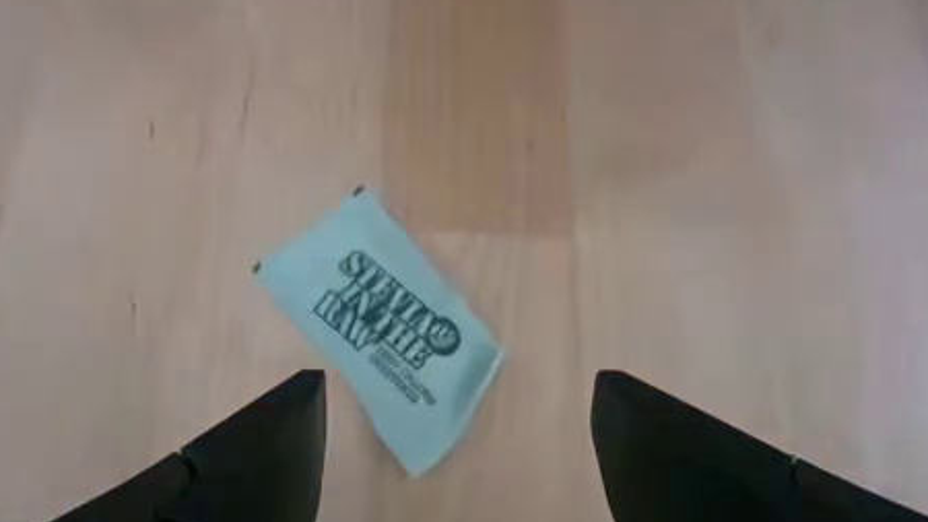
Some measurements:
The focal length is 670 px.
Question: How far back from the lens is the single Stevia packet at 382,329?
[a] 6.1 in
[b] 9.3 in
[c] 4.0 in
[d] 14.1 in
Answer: [a] 6.1 in

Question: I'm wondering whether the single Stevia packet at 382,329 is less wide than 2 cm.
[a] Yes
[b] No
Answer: [b] No

